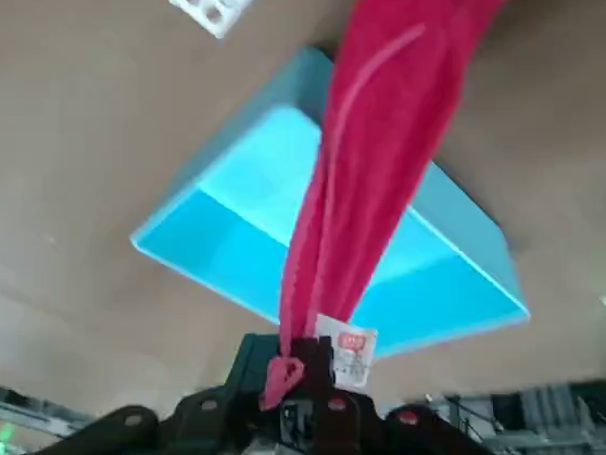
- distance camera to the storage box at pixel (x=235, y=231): 50 centimeters
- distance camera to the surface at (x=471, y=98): 35 centimeters
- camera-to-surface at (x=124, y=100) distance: 41 centimeters
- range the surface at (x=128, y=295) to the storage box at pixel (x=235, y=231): 34 centimeters
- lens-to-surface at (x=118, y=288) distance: 72 centimeters
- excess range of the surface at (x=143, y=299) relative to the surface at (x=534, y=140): 37 centimeters
